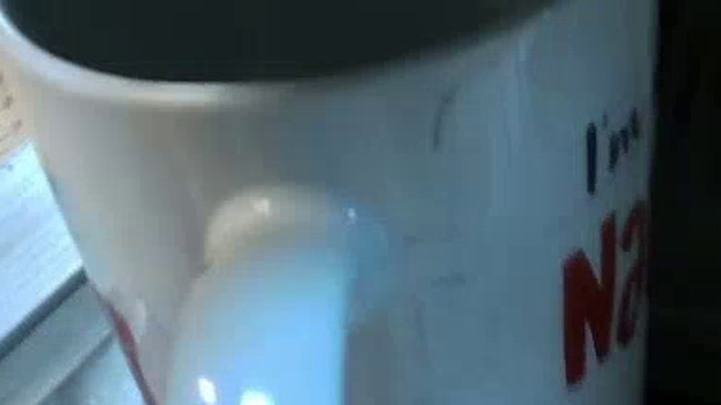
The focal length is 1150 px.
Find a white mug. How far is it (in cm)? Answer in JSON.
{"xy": [335, 80], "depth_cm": 10.9}
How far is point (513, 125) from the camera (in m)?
0.12
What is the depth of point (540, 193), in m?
0.12
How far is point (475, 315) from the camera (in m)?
0.13
